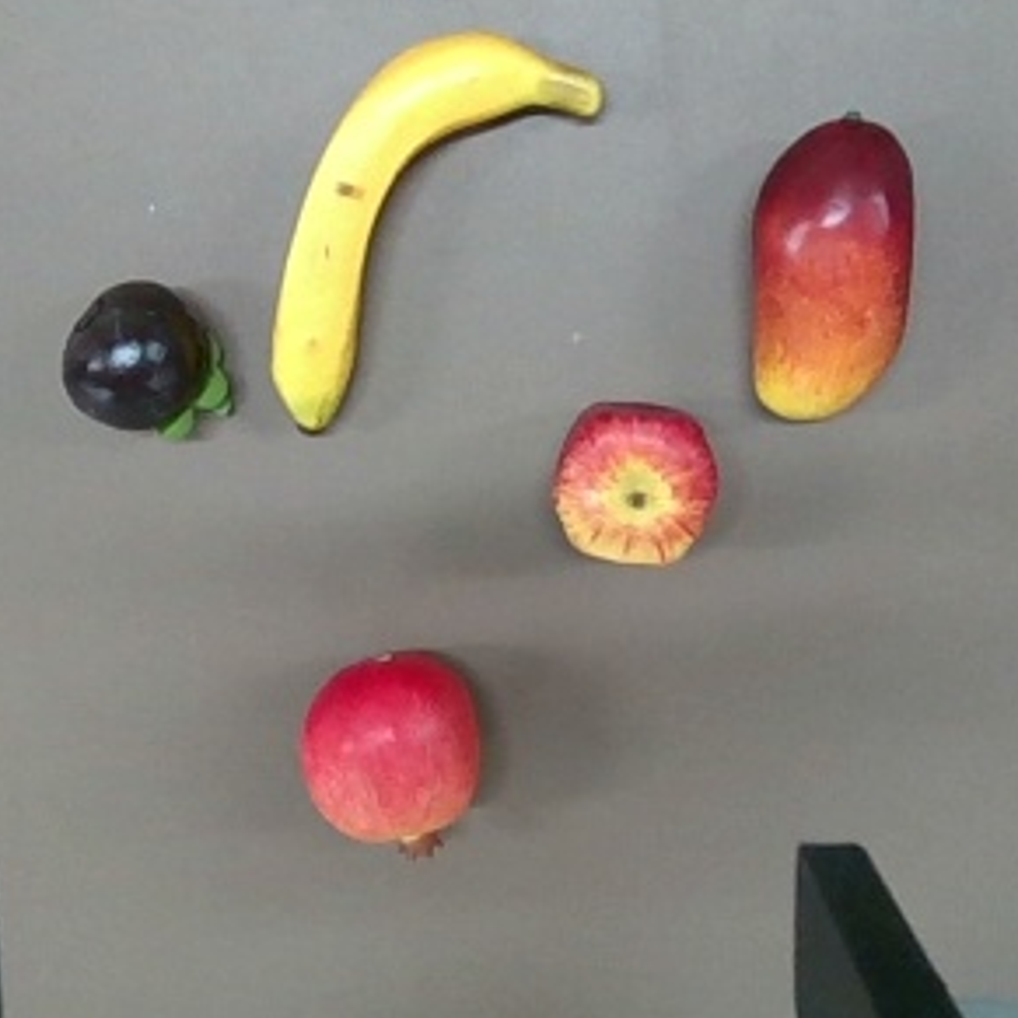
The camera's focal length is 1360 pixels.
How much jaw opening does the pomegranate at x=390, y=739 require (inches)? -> 2.9 inches.
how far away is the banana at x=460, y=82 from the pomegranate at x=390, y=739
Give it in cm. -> 26.6 centimetres.
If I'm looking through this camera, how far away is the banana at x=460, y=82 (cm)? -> 54.2 centimetres.
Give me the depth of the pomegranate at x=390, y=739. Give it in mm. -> 549 millimetres.
